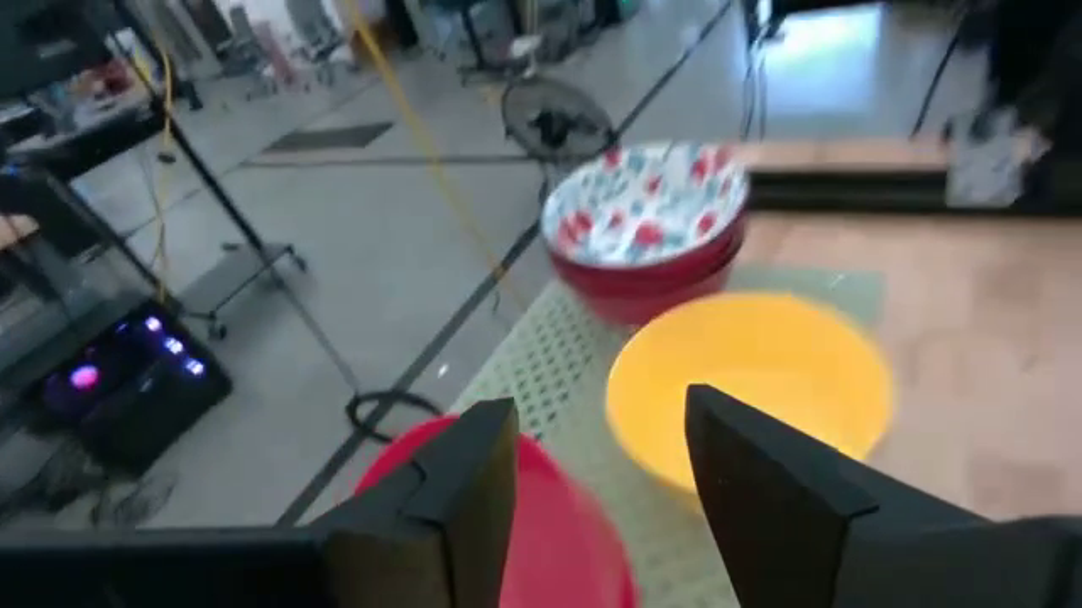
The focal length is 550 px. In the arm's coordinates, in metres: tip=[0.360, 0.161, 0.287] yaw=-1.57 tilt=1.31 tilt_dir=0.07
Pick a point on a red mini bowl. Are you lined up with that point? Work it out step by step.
Red mini bowl: at (550, 524)
Where the gripper would land if lowered straight down: below the image
Error right in the image ≈ -0.032 m
Error up in the image ≈ 0.031 m
Image right, in the arm's axes = (cos(yaw), sin(yaw)) = (cos(-1.57), sin(-1.57)) = (0.001, -1.000)
Image up, in the arm's axes = (-sin(yaw), cos(yaw)) = (1.000, 0.001)
Move = error right · image right + error up · image up = -0.032 · (0.001, -1.000) + 0.031 · (1.000, 0.001) = (0.031, 0.032) m
Goal = tip + move = (0.360, 0.161) + (0.031, 0.032) = (0.391, 0.193) m
Length of the move = √(0.031² + 0.032²) = 0.045 m
Lined up (within 0.02 m)? 0.045 ≥ 0.02, so no
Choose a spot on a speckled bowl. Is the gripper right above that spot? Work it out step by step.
Speckled bowl: at (651, 193)
Where the gripper would land if lowered straight down: below the image
Error right in the image ≈ 0.038 m
Error up in the image ≈ 0.248 m
Image right, in the arm's axes = (cos(yaw), sin(yaw)) = (cos(-1.57), sin(-1.57)) = (0.001, -1.000)
Image up, in the arm's axes = (-sin(yaw), cos(yaw)) = (1.000, 0.001)
Move = error right · image right + error up · image up = 0.038 · (0.001, -1.000) + 0.248 · (1.000, 0.001) = (0.248, -0.038) m
Goal = tip + move = (0.360, 0.161) + (0.248, -0.038) = (0.608, 0.123) m
Length of the move = √(0.248² + (-0.038)²) = 0.251 m
Lined up (within 0.02 m)? 0.251 ≥ 0.02, so no
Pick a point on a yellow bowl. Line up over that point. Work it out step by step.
Yellow bowl: at (754, 380)
Where the gripper would land if lowered straight down: below the image
Error right in the image ≈ 0.065 m
Error up in the image ≈ 0.134 m
Image right, in the arm's axes = (cos(yaw), sin(yaw)) = (cos(-1.57), sin(-1.57)) = (0.001, -1.000)
Image up, in the arm's axes = (-sin(yaw), cos(yaw)) = (1.000, 0.001)
Move = error right · image right + error up · image up = 0.065 · (0.001, -1.000) + 0.134 · (1.000, 0.001) = (0.134, -0.065) m
Goal = tip + move = (0.360, 0.161) + (0.134, -0.065) = (0.494, 0.096) m
Length of the move = √(0.134² + (-0.065)²) = 0.149 m
Already lined up (within 0.02 m)? 0.149 ≥ 0.02, so no
